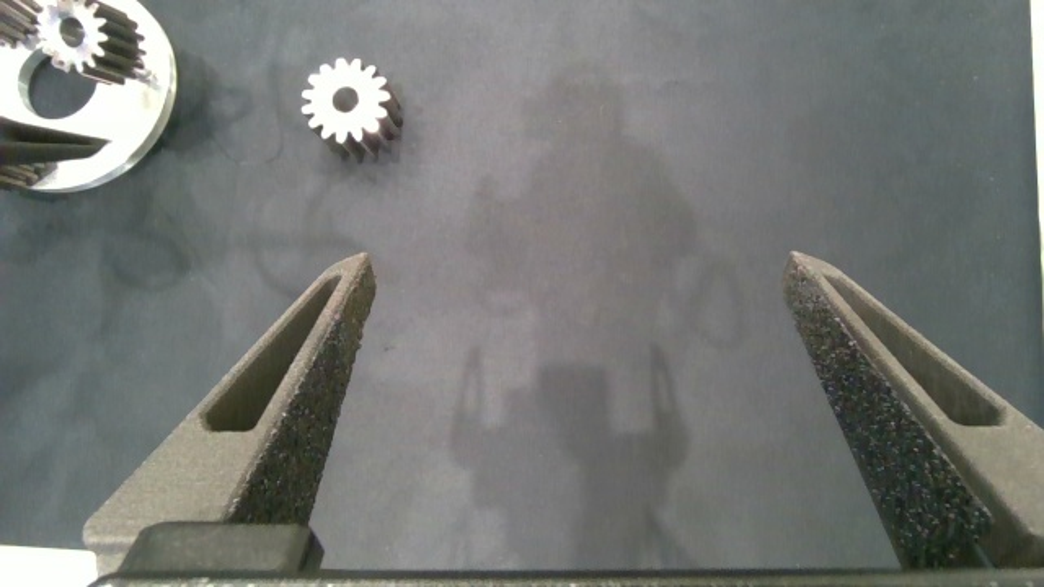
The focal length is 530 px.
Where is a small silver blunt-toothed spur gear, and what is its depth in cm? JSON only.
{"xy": [353, 111], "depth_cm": 29.5}
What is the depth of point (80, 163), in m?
0.313
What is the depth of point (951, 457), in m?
0.072
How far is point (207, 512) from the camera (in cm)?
6.4
